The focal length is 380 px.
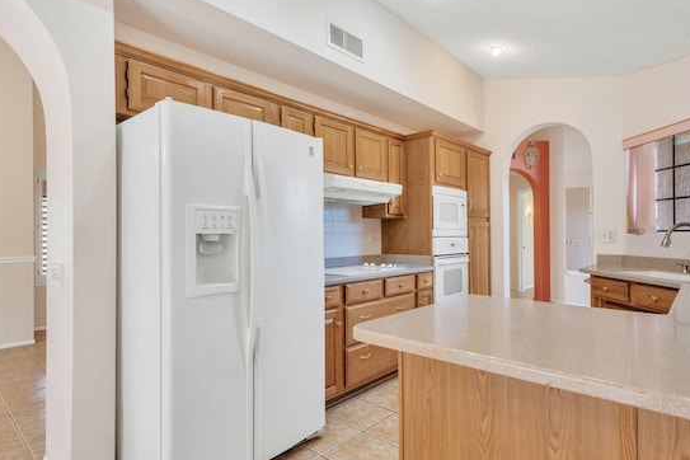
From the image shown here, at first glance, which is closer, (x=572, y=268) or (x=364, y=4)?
(x=364, y=4)

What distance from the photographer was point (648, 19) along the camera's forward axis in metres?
2.71

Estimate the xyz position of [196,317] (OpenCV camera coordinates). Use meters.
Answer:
(-0.62, 0.37, 1.64)

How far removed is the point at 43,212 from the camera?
4.53 metres

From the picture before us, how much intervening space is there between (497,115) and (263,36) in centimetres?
281

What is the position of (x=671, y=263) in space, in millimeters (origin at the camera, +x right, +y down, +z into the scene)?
(2633, 272, 3001)

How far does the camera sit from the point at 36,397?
2807 millimetres

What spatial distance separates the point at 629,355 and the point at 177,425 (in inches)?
62.4

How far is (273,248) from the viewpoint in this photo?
6.35 feet

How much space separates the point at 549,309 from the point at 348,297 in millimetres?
1508

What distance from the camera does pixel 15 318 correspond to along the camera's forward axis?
13.5 feet

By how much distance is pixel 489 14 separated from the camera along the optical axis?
9.28 ft

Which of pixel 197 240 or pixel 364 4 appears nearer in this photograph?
pixel 197 240

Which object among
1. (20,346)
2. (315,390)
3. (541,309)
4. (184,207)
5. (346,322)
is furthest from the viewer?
(20,346)

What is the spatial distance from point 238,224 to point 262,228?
0.13m

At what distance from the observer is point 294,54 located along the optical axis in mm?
2439

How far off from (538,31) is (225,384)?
3309 millimetres

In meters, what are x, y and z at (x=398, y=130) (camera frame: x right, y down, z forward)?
(0.55, -1.03, 3.94)

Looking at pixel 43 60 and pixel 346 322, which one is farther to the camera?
pixel 346 322

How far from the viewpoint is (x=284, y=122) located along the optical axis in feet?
8.66

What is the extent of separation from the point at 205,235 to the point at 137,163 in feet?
1.42

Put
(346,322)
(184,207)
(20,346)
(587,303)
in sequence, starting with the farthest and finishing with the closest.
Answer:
(587,303)
(20,346)
(346,322)
(184,207)

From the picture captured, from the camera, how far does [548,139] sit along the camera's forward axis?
20.5ft
